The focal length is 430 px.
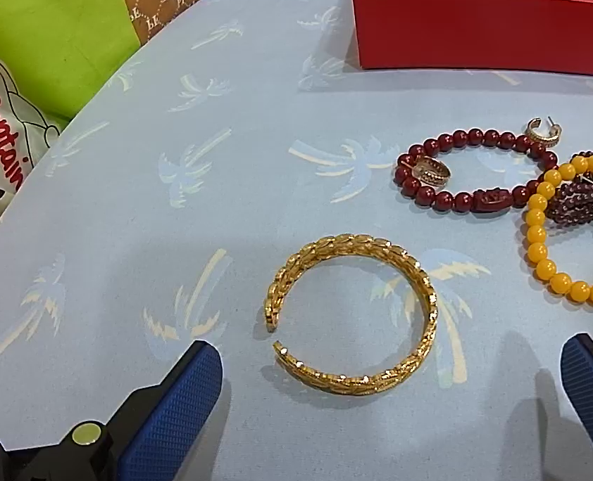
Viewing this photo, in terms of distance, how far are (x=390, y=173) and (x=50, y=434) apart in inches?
7.09

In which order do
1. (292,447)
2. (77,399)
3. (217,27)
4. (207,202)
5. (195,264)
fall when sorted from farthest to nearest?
(217,27) → (207,202) → (195,264) → (77,399) → (292,447)

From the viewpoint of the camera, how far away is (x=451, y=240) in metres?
0.156

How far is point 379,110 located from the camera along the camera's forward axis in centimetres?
21.6

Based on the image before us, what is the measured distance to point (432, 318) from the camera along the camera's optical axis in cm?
13.1

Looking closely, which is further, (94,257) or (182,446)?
(94,257)

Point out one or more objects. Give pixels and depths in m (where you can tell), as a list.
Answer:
- red box [534, 40]: 0.202 m
- gold bangle [351, 313]
- bead bracelets [591, 223]

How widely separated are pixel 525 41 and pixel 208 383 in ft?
0.774

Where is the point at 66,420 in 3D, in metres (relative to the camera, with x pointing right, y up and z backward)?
(-0.090, -0.068, -0.138)

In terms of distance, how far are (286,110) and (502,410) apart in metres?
0.184

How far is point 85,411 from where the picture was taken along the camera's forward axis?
14.0cm

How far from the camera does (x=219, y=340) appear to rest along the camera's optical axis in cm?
14.9

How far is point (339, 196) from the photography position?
18.2 cm

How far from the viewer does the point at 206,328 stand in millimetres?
153

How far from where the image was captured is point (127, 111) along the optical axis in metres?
0.270

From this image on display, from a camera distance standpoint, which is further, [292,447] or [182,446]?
[292,447]

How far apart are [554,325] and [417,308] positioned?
48 millimetres

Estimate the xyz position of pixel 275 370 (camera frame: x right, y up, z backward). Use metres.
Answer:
(-0.008, -0.042, -0.138)
